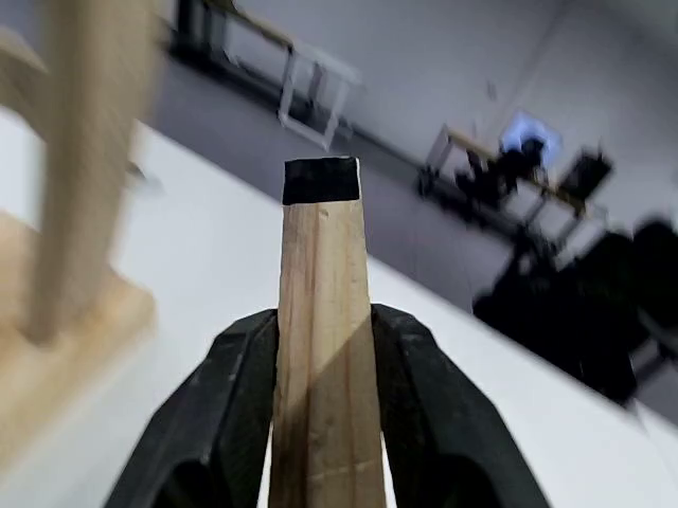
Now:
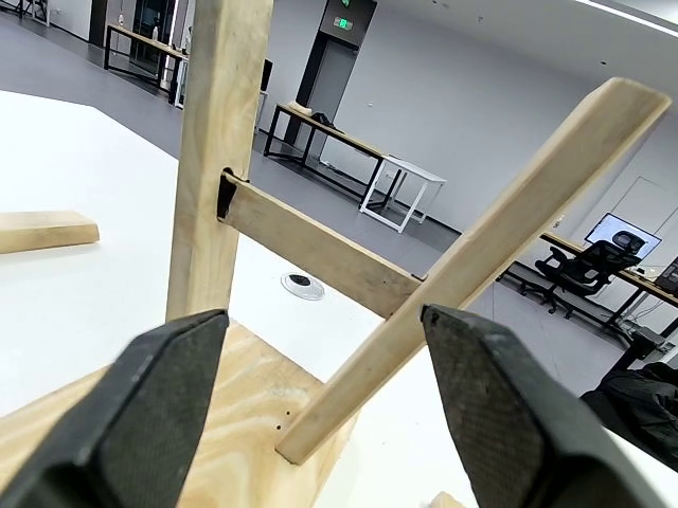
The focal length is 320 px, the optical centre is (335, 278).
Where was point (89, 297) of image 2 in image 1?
out of view
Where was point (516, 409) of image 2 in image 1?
on the gripper
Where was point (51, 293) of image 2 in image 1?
out of view
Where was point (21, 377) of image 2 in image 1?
out of view
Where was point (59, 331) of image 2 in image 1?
out of view
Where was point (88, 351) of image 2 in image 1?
out of view
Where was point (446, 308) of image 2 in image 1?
on the gripper
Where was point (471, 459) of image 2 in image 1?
on the gripper
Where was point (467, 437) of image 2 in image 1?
on the gripper
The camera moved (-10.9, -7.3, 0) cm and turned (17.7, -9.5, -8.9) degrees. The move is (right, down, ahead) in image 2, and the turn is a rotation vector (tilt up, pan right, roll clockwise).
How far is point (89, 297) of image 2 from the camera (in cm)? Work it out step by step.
Same point in image 1: out of view, so can't triangulate
Estimated depth ≈ 25.1 cm
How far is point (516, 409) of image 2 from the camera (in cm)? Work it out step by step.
Same point in image 1: it moves with the camera, so can't triangulate
Estimated depth ≈ 5.6 cm
